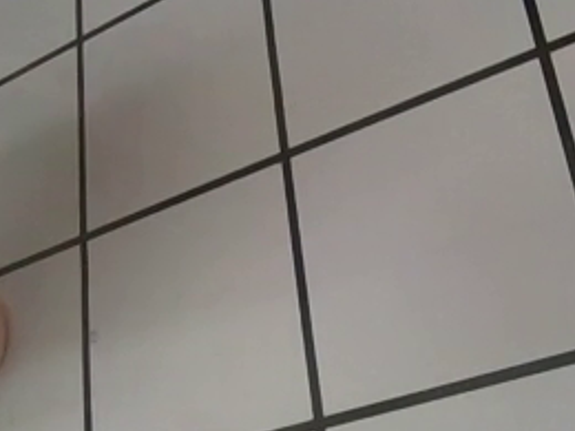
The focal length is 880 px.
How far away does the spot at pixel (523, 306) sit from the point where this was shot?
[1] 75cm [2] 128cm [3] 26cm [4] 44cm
3
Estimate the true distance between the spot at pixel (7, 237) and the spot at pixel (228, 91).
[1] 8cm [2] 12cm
2
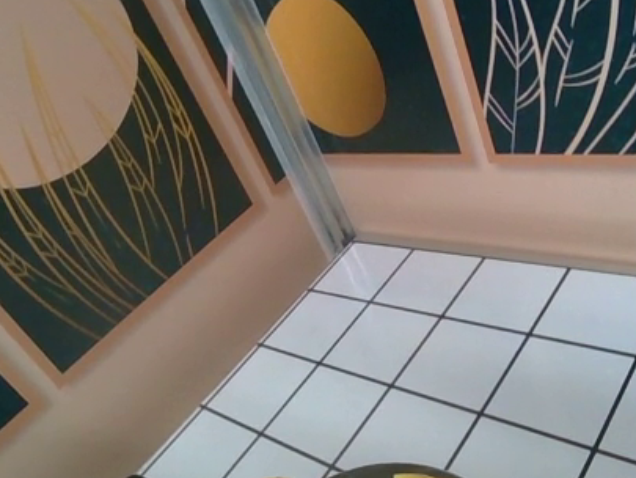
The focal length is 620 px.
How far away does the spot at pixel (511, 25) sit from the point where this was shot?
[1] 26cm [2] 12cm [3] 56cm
3
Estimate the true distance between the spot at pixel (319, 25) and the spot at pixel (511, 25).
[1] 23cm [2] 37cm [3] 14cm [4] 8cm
1
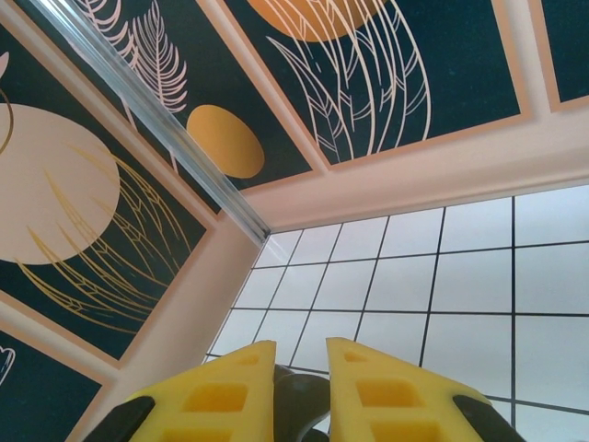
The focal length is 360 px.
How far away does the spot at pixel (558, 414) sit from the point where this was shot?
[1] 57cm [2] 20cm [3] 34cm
3
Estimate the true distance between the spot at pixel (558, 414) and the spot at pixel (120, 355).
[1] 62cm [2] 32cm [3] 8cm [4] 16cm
1
